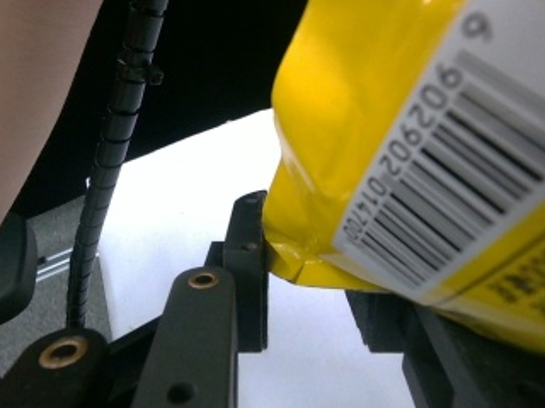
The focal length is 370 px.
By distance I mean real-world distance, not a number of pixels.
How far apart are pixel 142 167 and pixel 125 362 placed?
0.954ft

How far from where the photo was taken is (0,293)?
0.190 m

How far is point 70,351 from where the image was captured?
0.062m

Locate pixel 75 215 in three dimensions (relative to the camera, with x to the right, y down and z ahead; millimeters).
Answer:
(-670, 38, 1262)

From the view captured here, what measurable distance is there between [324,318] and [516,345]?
16.9cm

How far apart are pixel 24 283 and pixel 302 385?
0.525 ft

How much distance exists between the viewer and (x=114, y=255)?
275 mm

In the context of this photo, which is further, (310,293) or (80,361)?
(310,293)

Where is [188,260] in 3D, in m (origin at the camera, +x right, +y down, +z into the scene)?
(-0.060, 0.040, 0.263)

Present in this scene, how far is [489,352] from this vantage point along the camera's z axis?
57mm

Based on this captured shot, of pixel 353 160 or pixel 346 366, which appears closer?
pixel 353 160

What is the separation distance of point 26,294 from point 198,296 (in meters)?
0.180

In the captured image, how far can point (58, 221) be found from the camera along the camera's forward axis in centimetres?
125.4

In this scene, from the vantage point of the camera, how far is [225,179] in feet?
1.026

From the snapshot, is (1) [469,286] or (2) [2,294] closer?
(1) [469,286]

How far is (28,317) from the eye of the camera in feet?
3.384

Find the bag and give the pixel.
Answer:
(441,128)

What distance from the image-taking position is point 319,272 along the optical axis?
81 mm
